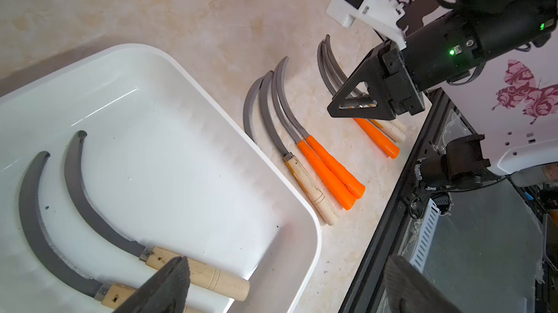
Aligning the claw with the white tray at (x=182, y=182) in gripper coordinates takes 0.14 metres left and 0.10 metres down.
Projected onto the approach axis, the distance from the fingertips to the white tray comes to 0.20 metres.
